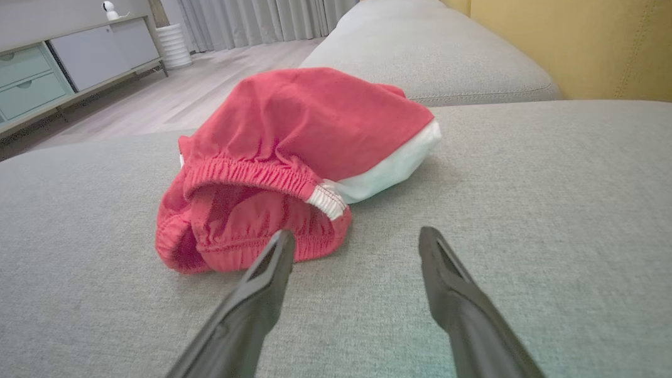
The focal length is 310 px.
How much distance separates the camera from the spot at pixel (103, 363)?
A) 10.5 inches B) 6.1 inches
B
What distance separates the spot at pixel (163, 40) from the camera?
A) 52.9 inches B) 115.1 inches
B
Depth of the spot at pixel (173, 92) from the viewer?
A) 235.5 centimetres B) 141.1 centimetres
A
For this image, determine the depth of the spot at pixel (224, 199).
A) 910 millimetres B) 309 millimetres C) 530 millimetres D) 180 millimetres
D
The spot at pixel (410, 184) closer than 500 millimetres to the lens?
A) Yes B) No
A
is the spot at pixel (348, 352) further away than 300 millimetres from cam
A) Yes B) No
B
